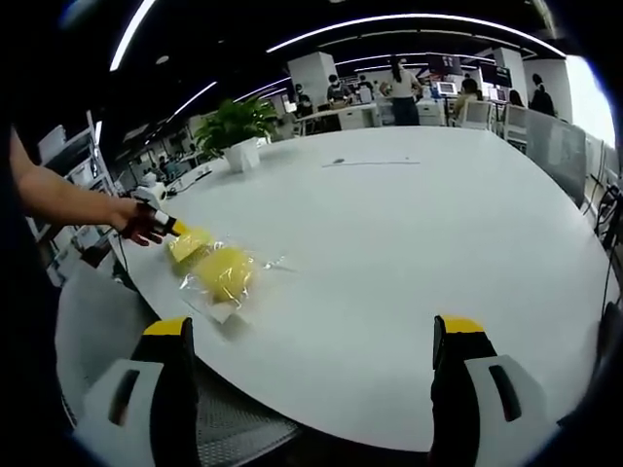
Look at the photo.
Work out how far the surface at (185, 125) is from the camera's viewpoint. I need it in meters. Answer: 4.836 meters
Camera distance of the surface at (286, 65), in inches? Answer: 167.0 inches
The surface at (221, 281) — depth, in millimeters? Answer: 232 millimeters
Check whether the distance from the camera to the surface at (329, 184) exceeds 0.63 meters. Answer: nope
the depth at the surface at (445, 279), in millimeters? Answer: 191 millimeters
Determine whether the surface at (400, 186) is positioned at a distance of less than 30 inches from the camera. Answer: yep
